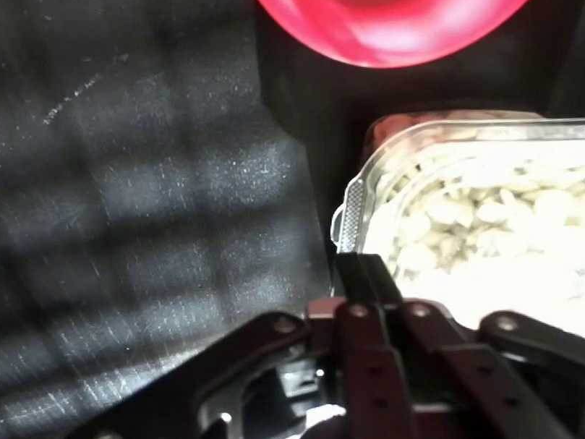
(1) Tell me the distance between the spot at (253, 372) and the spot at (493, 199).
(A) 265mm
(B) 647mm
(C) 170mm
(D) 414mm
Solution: C
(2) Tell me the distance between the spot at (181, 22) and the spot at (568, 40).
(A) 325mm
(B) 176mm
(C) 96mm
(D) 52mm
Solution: B
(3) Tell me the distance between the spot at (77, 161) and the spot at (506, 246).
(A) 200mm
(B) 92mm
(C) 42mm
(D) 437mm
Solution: A
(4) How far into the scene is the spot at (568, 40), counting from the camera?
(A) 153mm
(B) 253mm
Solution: B
